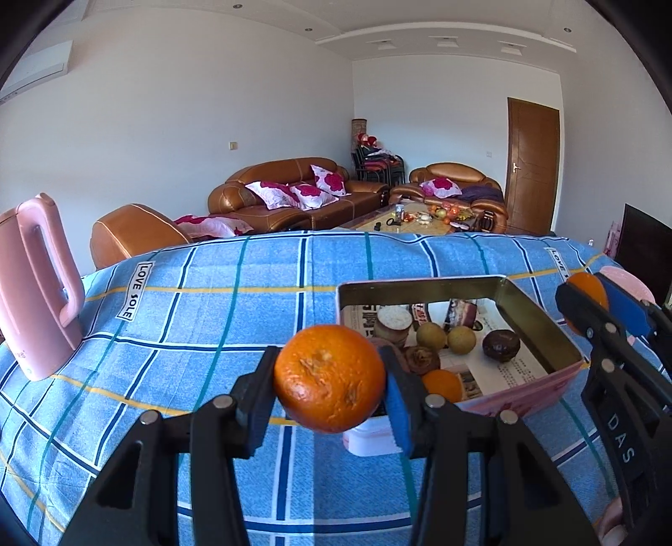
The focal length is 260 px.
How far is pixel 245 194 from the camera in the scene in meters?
2.17

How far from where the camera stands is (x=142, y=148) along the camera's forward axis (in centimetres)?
149.9

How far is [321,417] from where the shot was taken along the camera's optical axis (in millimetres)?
85

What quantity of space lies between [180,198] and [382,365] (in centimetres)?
249.6

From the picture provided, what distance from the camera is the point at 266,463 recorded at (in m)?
0.13

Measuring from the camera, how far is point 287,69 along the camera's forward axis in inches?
94.47

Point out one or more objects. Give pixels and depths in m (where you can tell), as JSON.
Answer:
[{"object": "dark brown fruit", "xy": [500, 344], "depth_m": 0.187}, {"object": "pink kettle", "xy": [37, 285]}, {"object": "pink tin box", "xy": [542, 323], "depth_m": 0.181}, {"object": "blue checked cloth", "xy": [201, 310], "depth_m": 0.274}]

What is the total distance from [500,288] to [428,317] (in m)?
0.10

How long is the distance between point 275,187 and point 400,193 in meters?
1.77

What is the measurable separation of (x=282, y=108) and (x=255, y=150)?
0.74 metres

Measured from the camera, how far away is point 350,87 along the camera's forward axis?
349.8 cm

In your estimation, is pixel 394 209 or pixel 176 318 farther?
pixel 394 209

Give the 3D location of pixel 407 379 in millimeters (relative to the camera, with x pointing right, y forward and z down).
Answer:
(30, 89, 35)

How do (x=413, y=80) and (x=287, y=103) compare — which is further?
(x=413, y=80)

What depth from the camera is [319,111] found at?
3.14 meters

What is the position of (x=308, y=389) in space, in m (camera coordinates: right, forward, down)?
(-0.007, 0.087, 0.037)

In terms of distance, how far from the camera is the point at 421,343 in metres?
0.21

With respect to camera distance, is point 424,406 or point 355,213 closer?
point 424,406
